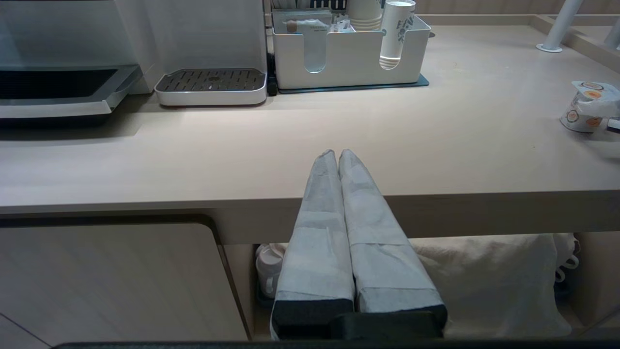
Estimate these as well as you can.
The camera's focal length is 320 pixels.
Prompt: Could you estimate how far the point at x=485, y=60 is from the camera?
Response: 72.0 cm.

Prompt: In terms of distance to the camera, which is greater: the point at x=549, y=23 or the point at x=603, y=86?
Response: The point at x=549, y=23.

Prompt: What's the camera depth reading for the point at x=433, y=131?
Response: 50.1 cm.

